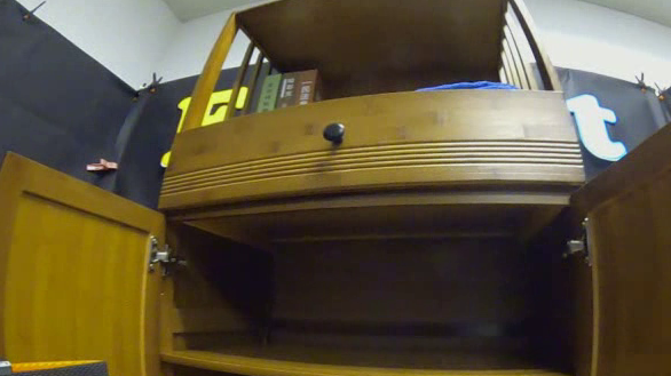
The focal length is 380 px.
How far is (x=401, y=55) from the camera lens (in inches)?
33.86

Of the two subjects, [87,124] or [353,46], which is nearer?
[353,46]

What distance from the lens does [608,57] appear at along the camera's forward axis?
1079 millimetres

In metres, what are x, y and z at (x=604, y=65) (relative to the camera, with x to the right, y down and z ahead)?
(0.956, -0.619, 1.060)

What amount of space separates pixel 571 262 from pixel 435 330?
40.8 cm

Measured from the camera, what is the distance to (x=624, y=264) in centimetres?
22.6

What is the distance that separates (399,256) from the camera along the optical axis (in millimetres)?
751

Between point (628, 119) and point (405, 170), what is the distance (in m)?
1.012

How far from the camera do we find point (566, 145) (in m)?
0.355

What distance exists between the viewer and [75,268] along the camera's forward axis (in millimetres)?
342

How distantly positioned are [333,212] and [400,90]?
1.894 feet

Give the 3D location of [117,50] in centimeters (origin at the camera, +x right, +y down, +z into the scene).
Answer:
(-113.8, -90.8, 156.9)

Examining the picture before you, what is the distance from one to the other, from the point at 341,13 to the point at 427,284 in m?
0.709

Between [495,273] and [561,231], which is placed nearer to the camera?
[561,231]

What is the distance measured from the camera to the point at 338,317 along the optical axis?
0.728 m

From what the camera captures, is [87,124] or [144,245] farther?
[87,124]

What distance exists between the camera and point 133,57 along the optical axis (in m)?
1.693

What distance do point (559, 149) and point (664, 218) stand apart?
191 millimetres

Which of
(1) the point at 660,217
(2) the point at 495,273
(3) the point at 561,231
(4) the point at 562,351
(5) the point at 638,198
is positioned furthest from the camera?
(2) the point at 495,273

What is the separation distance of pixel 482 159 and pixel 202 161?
1.232ft

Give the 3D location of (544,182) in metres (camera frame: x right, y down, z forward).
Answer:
(0.217, -0.018, 0.345)

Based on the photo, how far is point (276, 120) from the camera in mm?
503

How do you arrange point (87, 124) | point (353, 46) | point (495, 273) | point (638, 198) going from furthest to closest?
1. point (87, 124)
2. point (353, 46)
3. point (495, 273)
4. point (638, 198)
